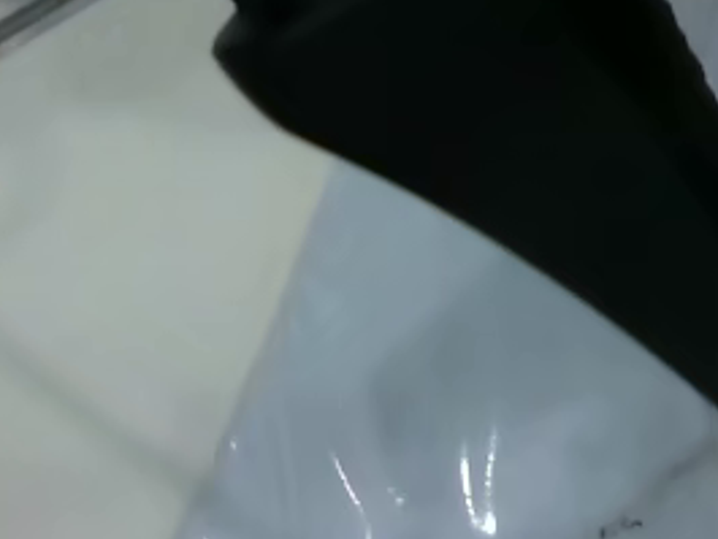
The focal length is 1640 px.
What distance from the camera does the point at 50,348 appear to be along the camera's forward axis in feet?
1.112

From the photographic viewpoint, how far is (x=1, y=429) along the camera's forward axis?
0.337 metres

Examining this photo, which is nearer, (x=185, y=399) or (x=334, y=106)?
(x=334, y=106)

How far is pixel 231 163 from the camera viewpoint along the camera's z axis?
13.29 inches

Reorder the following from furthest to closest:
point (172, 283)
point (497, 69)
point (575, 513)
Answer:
point (172, 283) → point (575, 513) → point (497, 69)

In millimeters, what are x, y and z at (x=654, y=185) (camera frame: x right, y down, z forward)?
(26, -7, 145)

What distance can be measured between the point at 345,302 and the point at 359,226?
0.62 inches

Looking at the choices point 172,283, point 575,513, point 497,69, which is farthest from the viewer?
point 172,283

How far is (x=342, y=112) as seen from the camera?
0.135 m

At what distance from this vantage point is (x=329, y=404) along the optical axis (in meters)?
0.313

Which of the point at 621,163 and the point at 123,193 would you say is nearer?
the point at 621,163

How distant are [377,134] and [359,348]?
179mm

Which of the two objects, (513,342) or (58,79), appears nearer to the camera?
(513,342)

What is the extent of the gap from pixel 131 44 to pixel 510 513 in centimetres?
13.5

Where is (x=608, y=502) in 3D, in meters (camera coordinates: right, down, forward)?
(0.044, 0.041, 0.288)

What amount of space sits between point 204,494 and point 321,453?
0.025m

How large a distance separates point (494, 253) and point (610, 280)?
157 mm

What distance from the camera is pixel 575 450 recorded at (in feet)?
0.959

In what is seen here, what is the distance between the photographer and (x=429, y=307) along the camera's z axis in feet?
1.024

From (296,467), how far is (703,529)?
0.253 ft

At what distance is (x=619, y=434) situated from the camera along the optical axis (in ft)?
0.953

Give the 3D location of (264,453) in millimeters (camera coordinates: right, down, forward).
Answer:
(-18, 35, 314)

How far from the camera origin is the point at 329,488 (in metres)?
0.307
